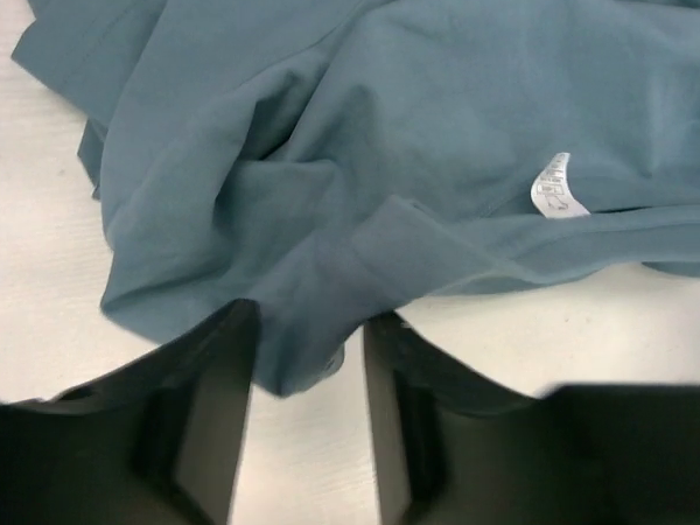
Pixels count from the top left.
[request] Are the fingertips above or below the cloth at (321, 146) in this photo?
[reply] below
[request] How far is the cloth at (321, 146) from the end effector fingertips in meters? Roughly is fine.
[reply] 0.09 m
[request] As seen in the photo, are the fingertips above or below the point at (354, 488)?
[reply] above
